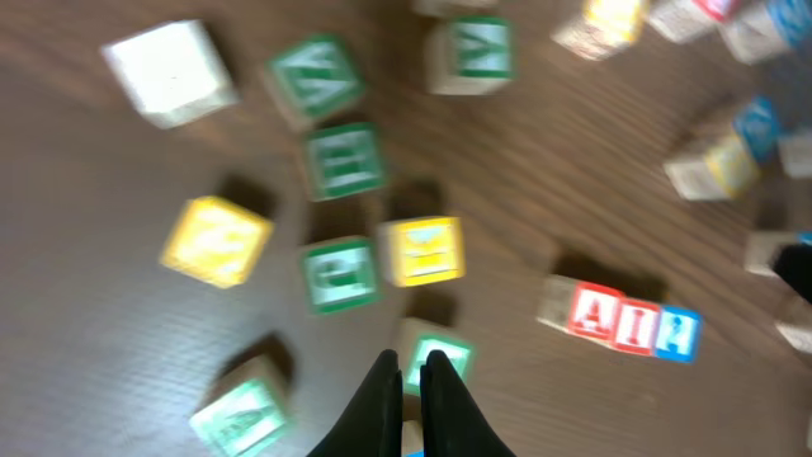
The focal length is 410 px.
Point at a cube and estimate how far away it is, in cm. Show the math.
Location: (470, 51)
Edges: (428, 55), (513, 55)
Apparent size = 513 - 428 = 85 px
Actual size ~ 4.5 cm
Depth = focal length * actual size / apparent size = 410 * 4.5 / 85 = 21.7 cm
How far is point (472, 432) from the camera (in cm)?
6.3
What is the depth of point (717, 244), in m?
0.29
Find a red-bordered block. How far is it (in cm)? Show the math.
Location: (638, 315)
Edges: (631, 352), (641, 300)
Apparent size = sqrt((641 - 631)**2 + (352 - 300)**2) = 53 px
Actual size ~ 3.0 cm
Depth = focal length * actual size / apparent size = 410 * 3.0 / 53 = 23.2 cm
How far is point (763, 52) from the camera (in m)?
0.27
